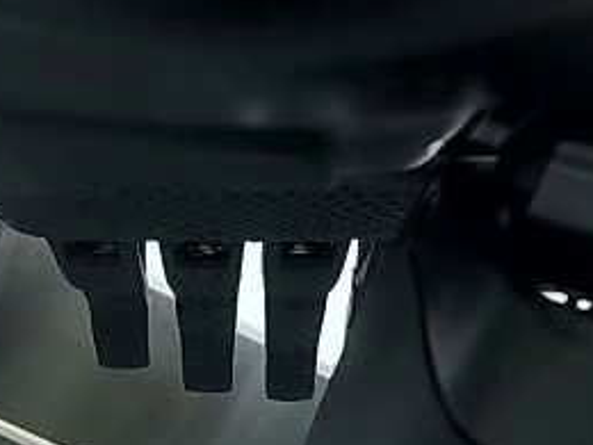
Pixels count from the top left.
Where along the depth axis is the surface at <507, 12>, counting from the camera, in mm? About 59 mm.
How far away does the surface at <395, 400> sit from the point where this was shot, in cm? 7.4 cm.
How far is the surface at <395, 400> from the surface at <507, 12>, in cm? About 3.9 cm, straight-line.
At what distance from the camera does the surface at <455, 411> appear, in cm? Close to 7.0 cm.
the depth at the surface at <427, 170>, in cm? Its depth is about 7.6 cm.
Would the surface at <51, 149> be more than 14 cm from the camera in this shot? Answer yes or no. no
